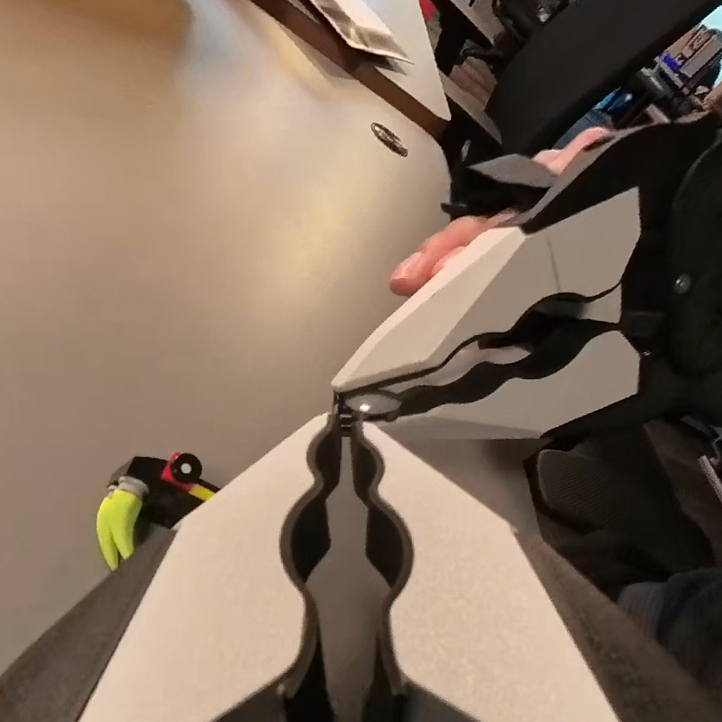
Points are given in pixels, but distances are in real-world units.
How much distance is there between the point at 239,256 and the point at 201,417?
9.9cm

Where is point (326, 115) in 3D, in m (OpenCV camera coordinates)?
(-0.025, -0.162, 0.440)

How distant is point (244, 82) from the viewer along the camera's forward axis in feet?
1.287

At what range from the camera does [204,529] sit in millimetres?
92

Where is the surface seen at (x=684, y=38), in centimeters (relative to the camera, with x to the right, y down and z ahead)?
(243.8, -232.6, 495.0)

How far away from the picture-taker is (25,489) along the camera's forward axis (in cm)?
14.0

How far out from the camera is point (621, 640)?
7.0 centimetres

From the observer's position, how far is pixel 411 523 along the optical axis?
3.71 inches

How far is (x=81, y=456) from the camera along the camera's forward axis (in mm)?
155

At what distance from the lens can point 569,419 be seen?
0.181 meters

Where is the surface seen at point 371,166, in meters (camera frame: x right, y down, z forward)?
(0.007, -0.127, 0.430)

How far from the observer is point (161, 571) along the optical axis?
0.268 ft

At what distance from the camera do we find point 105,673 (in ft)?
0.210
